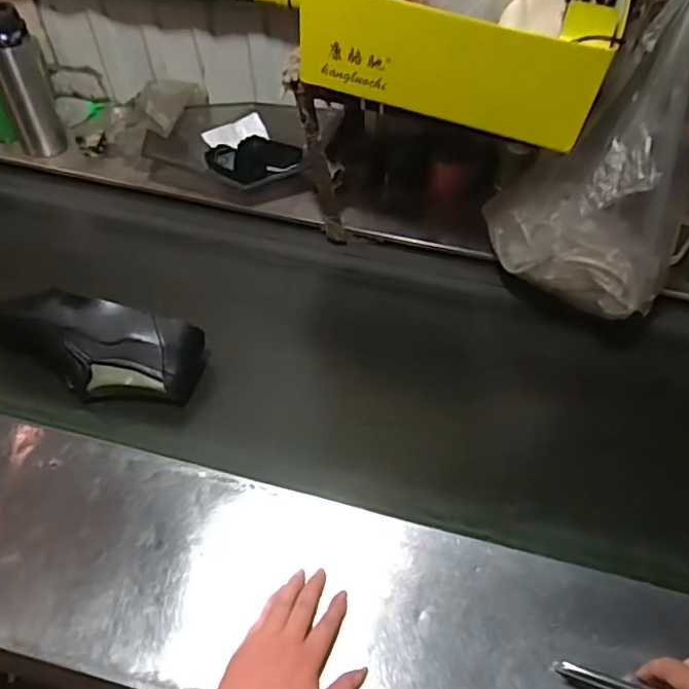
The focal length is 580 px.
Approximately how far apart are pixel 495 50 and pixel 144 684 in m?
0.709

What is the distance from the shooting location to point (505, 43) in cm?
60.4

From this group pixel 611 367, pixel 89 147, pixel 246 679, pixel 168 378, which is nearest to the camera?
pixel 246 679

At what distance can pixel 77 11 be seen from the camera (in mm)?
1059

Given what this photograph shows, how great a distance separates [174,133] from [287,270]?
0.346 meters

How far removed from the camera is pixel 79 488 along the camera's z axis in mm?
637

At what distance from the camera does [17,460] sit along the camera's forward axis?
65.9cm

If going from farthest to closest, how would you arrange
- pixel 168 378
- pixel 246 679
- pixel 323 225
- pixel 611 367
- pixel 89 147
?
pixel 89 147 > pixel 323 225 > pixel 611 367 > pixel 168 378 > pixel 246 679

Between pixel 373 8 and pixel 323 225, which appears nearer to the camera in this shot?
pixel 373 8

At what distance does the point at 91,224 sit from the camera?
108.9 centimetres

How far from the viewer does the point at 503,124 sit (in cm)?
65.2

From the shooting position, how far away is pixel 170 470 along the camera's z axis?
64.7 centimetres

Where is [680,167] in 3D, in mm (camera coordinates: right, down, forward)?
(374, -196, 649)

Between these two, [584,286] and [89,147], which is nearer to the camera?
[584,286]

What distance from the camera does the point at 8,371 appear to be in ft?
2.789

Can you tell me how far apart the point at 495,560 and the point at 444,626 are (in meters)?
0.087

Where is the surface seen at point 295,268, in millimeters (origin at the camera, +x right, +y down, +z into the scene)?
(-77, -118, 918)

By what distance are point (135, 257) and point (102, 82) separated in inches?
16.62

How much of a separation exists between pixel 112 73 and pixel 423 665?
1144 mm

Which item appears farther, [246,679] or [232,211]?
[232,211]

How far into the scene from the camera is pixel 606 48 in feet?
1.871

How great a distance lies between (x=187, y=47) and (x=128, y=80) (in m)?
0.152

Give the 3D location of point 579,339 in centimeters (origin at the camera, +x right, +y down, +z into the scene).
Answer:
(35.7, -0.6, 87.5)
